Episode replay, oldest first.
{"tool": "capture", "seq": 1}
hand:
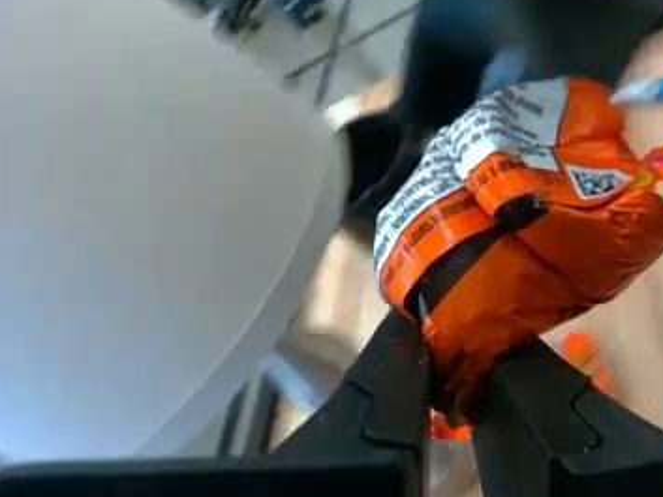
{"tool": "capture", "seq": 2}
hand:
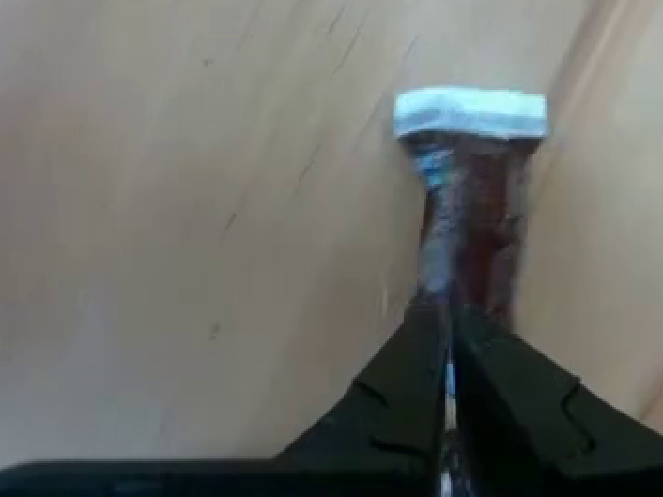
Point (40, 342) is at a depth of 5.6 inches.
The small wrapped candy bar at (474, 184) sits 5.0 inches from the camera.
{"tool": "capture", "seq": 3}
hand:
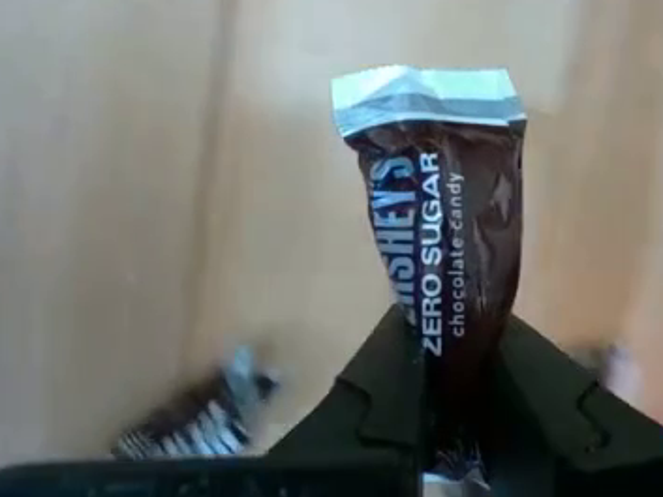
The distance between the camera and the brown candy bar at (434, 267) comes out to 3.1 inches.
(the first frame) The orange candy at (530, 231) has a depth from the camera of 3.5 inches.
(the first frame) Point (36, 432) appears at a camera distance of 10.3 inches.
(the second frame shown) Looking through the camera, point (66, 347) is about 5.6 inches away.
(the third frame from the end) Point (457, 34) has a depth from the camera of 6.6 inches.
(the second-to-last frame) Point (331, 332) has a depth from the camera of 5.6 inches.
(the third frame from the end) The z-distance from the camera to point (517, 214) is 3.5 inches.
